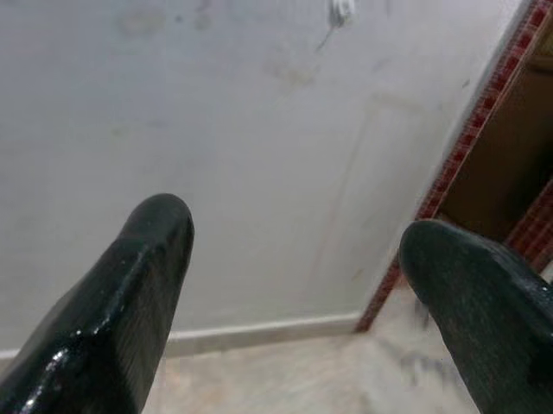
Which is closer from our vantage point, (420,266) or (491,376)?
(491,376)

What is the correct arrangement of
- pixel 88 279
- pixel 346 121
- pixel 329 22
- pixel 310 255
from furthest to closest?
pixel 310 255, pixel 346 121, pixel 329 22, pixel 88 279

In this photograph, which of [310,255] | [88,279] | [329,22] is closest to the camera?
[88,279]

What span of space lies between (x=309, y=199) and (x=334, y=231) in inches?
5.61

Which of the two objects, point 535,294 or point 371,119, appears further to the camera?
point 371,119

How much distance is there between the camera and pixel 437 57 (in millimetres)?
783

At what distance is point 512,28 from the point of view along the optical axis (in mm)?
814

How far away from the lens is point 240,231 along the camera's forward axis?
32.23 inches

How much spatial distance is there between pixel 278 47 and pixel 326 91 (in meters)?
0.142

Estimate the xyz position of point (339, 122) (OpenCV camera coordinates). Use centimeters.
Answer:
(13.3, -18.4, 77.3)

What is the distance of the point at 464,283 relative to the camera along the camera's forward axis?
0.254 feet

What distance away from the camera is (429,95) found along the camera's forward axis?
824 mm

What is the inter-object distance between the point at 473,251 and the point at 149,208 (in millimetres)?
80

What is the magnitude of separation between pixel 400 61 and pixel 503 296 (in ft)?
2.598

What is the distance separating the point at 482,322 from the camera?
71 mm

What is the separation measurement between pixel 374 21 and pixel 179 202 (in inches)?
27.98

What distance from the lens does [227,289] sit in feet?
2.938

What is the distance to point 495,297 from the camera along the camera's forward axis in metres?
0.068

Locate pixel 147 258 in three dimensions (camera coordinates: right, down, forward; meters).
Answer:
(-0.026, 0.010, 0.069)

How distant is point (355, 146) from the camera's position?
0.819 meters

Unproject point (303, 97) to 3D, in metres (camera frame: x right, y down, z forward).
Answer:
(0.050, -0.219, 0.709)

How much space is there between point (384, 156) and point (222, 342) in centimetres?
67.6

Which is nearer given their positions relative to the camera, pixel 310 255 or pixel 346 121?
pixel 346 121
